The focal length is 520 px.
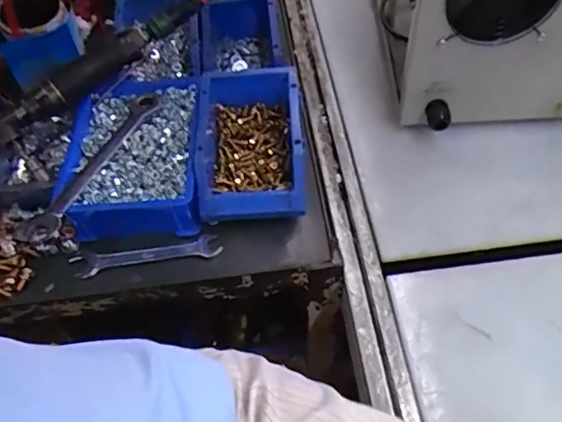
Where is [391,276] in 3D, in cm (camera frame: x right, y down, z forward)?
(11.4, 6.8, 54.4)

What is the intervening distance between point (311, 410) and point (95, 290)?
0.323 meters

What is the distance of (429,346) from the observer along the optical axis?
0.496 metres

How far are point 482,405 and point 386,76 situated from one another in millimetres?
438

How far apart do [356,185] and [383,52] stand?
0.778ft

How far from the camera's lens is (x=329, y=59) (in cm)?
75.7

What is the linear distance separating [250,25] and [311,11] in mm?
150

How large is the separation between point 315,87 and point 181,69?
0.181m

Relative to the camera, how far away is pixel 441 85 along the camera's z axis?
0.595 m

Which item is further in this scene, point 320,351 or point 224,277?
point 320,351

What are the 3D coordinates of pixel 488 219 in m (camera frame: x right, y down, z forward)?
(0.233, 0.010, 0.588)

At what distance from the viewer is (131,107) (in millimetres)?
618

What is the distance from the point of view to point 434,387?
47.1 centimetres

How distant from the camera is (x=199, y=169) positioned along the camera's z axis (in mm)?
555

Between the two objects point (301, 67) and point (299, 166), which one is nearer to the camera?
point (299, 166)

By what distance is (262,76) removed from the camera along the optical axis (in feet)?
2.047

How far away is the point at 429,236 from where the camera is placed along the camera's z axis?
22.90 inches

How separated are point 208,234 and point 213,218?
18 mm

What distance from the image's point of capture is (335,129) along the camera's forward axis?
0.667 m

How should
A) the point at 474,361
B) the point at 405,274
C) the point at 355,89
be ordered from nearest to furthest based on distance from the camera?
the point at 474,361, the point at 405,274, the point at 355,89

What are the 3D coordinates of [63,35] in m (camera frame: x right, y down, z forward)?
(-0.278, -0.226, 0.670)

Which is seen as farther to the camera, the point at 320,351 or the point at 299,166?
the point at 320,351

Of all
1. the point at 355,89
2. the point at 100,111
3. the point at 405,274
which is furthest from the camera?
the point at 355,89
